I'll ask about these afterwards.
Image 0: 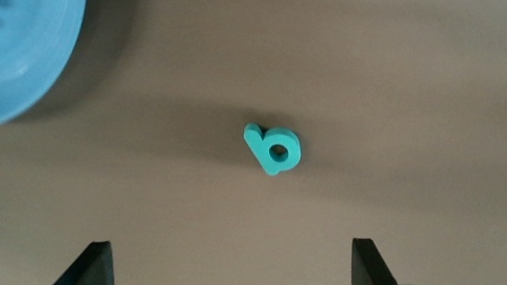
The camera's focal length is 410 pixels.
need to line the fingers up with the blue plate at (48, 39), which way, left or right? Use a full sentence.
With the gripper as reference, the blue plate at (48, 39) sits to the left.

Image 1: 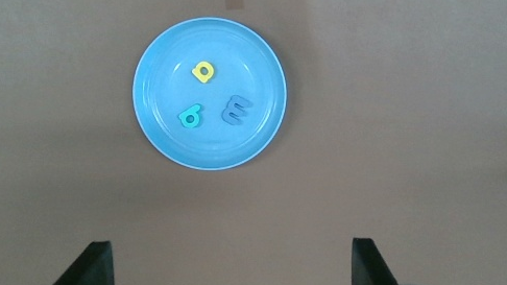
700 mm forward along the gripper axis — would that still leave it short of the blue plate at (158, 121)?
No

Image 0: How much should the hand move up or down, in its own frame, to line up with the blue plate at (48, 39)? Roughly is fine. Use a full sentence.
In the tool frame, the up-or-down offset from the tool line to the blue plate at (48, 39) is 86 mm up.

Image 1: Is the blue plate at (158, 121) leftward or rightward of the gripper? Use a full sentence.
The blue plate at (158, 121) is positioned to the gripper's left.

